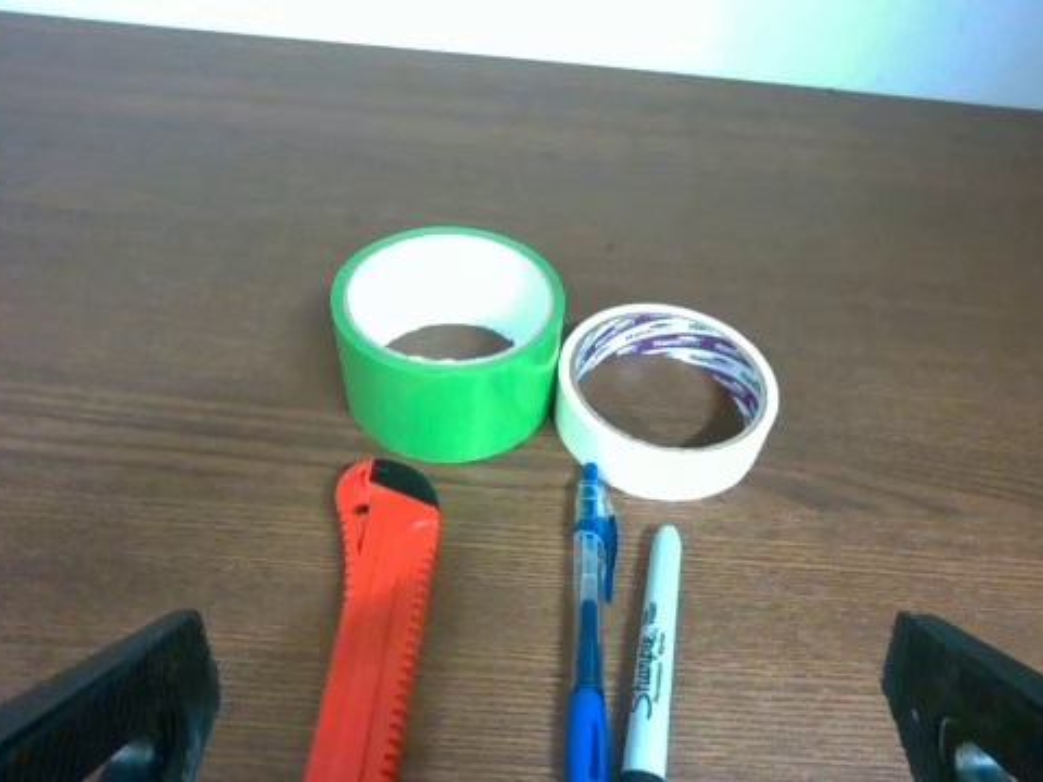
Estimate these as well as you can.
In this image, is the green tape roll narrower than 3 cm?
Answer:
No.
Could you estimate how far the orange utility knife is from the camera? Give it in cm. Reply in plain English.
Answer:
Roughly 24.7 cm from the viewpoint.
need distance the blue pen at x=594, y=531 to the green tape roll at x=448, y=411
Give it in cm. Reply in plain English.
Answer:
About 6.8 cm.
